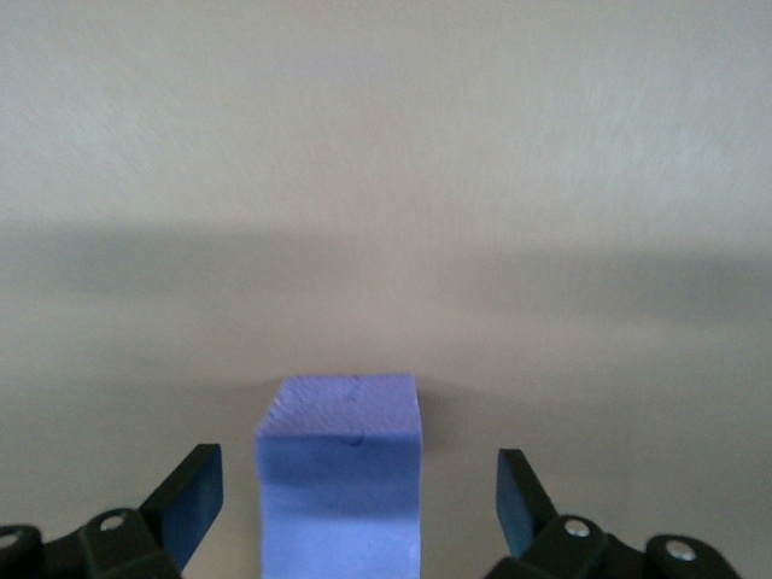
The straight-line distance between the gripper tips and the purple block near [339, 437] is 18 mm.
